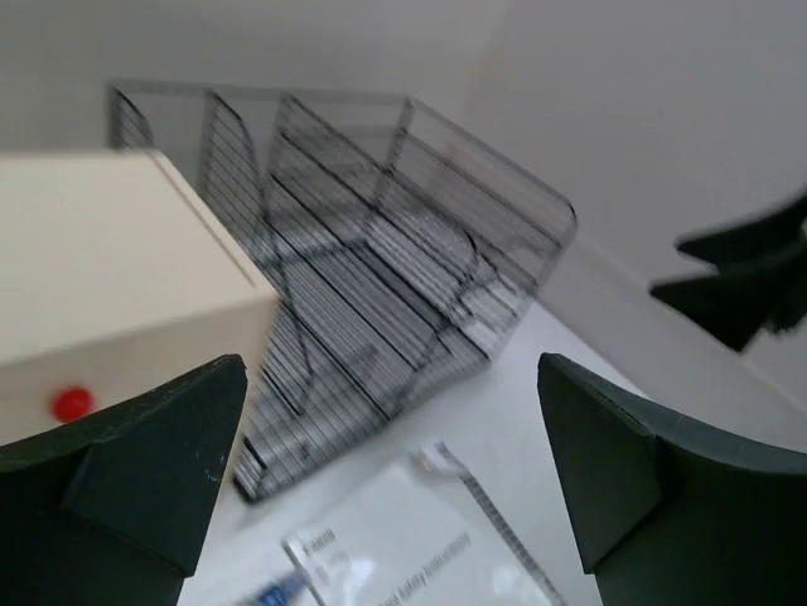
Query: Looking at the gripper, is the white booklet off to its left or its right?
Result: right
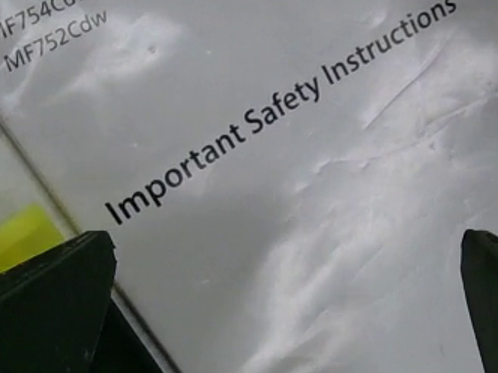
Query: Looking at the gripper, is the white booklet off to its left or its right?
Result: left
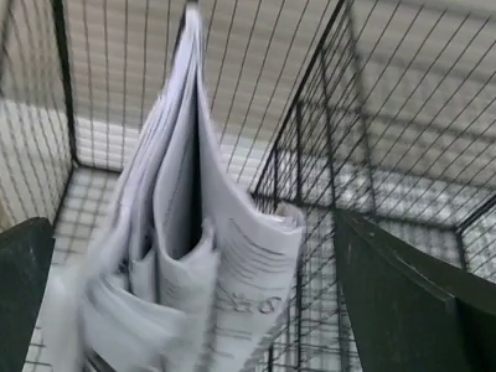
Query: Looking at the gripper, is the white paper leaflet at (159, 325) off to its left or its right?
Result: left
